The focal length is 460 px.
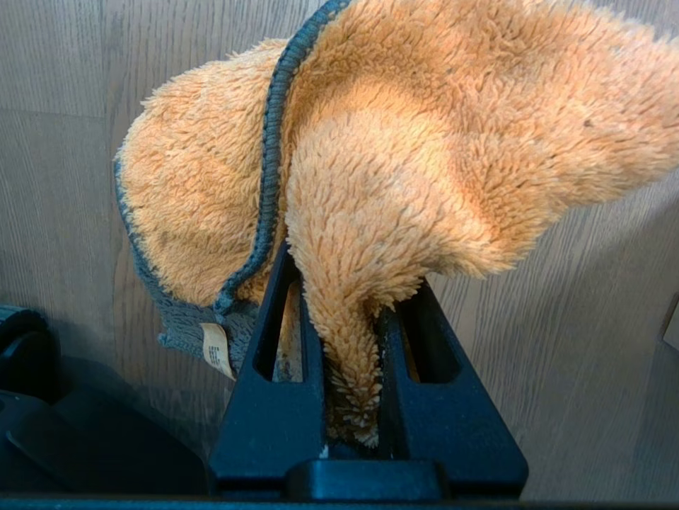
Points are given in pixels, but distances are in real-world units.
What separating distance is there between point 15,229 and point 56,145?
0.351 feet

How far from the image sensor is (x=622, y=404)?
21.13 inches

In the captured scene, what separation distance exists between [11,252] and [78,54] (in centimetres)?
22.5

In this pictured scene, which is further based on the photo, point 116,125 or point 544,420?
point 544,420

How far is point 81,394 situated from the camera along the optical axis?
491 millimetres

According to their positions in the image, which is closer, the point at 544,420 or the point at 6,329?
the point at 6,329

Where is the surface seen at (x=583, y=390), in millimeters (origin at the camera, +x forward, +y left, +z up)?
(527, -271, -151)

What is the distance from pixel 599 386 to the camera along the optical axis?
0.528m

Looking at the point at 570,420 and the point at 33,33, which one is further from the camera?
the point at 570,420

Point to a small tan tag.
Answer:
[216, 350]

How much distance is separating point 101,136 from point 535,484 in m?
0.631

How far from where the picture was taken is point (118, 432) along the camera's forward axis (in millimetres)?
468

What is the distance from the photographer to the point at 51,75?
41.8 cm

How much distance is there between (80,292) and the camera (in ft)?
1.587

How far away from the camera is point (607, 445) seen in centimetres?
55.0

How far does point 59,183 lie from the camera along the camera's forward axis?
0.449 m

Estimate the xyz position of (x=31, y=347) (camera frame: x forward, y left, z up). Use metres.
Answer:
(0.454, 0.326, -0.098)

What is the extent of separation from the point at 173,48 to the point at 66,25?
10.4 cm
